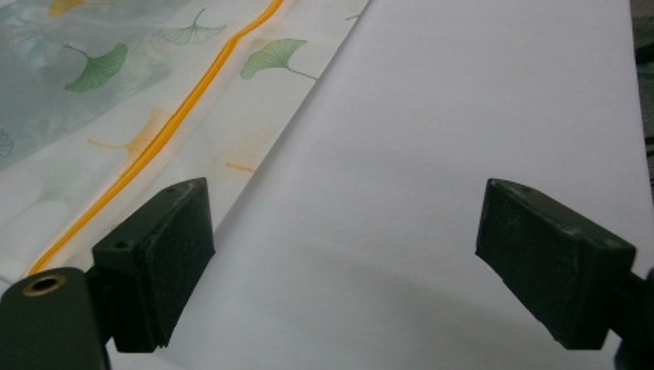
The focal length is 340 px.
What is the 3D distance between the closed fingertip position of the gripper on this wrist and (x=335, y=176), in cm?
6.8

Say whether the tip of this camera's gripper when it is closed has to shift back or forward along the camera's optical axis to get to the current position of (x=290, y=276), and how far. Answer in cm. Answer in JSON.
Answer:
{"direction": "forward", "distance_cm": 3.7}

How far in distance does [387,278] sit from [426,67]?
0.142 meters

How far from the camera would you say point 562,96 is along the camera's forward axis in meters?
0.184

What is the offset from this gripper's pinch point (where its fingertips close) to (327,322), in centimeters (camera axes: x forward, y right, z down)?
(2.2, -0.8, 4.9)

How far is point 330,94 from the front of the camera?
0.707 feet

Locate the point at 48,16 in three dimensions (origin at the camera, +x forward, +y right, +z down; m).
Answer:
(0.295, -0.246, -0.149)

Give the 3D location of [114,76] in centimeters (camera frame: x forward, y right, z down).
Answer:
(25.9, -16.5, -8.4)

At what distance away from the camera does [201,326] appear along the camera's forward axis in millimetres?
145

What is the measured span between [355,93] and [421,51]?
0.057 meters

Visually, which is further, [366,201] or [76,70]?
[76,70]

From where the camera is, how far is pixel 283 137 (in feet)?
0.659

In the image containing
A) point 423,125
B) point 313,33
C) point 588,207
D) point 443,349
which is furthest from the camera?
point 313,33

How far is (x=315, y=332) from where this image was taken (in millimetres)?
134

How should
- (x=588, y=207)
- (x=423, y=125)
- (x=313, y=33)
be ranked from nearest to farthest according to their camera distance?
(x=588, y=207) < (x=423, y=125) < (x=313, y=33)

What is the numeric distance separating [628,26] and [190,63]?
0.297 meters

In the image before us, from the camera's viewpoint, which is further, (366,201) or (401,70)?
(401,70)

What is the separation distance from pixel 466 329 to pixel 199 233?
10.3 centimetres

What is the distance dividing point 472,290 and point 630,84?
15.1 cm

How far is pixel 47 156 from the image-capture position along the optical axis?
23.6cm

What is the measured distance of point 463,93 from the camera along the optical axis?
0.646 ft

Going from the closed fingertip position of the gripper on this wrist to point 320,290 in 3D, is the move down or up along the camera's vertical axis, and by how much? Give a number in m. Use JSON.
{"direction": "down", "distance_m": 0.039}

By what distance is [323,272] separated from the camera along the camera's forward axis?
0.487 feet

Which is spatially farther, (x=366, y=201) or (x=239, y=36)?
(x=239, y=36)

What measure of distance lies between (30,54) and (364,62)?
0.270 m

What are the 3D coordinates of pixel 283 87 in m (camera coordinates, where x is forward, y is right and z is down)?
(0.227, -0.029, -0.066)

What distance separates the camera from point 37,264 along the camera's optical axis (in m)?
0.179
